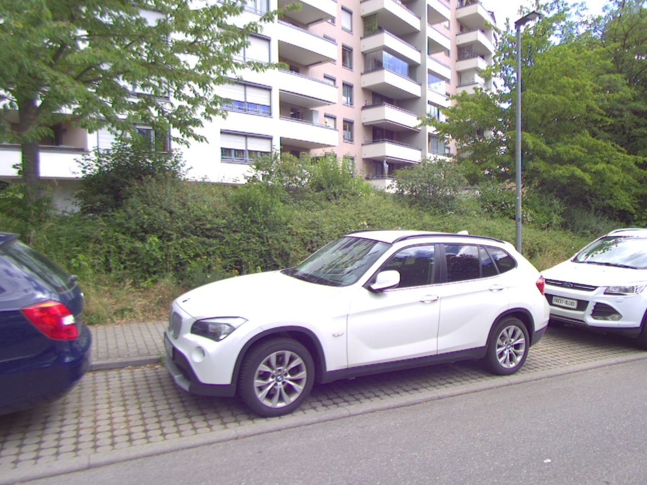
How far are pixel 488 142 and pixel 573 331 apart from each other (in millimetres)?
9624

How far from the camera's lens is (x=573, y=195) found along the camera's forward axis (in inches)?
653

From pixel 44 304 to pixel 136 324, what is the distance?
3.53m

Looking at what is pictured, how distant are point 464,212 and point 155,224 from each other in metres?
8.31

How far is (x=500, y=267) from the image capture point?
517 cm

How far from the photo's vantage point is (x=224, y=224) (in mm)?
8539

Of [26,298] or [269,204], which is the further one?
[269,204]

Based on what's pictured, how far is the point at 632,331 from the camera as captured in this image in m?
6.27

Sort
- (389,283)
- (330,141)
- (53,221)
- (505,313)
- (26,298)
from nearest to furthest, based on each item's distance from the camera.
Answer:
(26,298) < (389,283) < (505,313) < (53,221) < (330,141)

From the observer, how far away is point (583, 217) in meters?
14.7

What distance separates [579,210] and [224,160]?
18048 mm

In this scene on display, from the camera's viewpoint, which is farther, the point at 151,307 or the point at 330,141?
the point at 330,141

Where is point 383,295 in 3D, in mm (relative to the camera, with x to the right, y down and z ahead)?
(576, 494, 4466)

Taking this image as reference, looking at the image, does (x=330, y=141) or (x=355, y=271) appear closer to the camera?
(x=355, y=271)

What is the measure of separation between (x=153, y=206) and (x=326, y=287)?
4.97 meters

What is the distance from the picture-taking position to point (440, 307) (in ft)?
15.4

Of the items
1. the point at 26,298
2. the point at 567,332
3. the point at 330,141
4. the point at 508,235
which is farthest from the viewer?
the point at 330,141

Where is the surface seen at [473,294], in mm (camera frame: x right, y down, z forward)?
(1607, 536, 4900)

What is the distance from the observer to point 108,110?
696cm

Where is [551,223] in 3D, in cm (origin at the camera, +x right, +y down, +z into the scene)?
(709, -58, 1405)

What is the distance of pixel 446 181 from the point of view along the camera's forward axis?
37.8ft

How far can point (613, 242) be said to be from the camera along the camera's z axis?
8.21 meters

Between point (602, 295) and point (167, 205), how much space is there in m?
7.03
